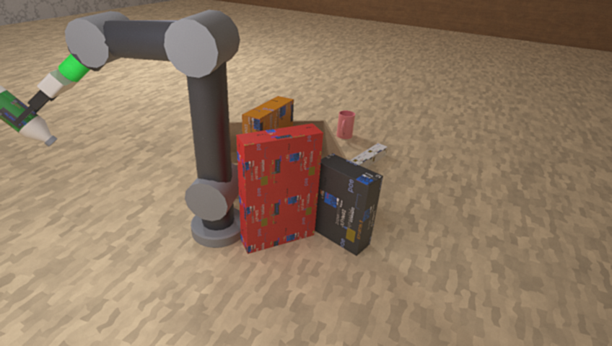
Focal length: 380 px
what depth is the surface at (181,198) at
In cm, please. Digits only.
112.8
Depth reading at the bottle at (28,124)? In cm, please. Digits only.
94.2
Report the depth value at the surface at (108,71). In cm, please. Digits only.
208.6
